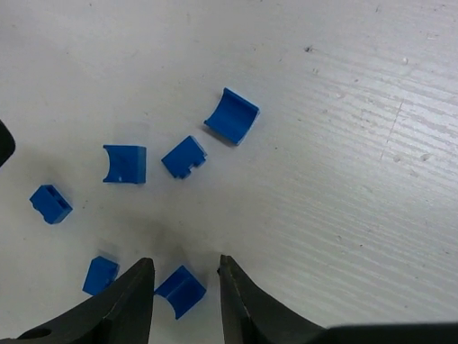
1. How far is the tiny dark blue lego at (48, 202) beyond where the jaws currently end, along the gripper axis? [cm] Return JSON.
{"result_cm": 2.8}
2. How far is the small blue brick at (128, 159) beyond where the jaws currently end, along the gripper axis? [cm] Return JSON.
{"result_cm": 3.4}
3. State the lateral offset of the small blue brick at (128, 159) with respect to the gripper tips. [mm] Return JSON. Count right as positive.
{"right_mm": -24}
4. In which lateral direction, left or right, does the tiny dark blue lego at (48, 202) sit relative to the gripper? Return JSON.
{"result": "left"}
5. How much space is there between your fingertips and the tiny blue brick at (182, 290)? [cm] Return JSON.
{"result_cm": 1.4}
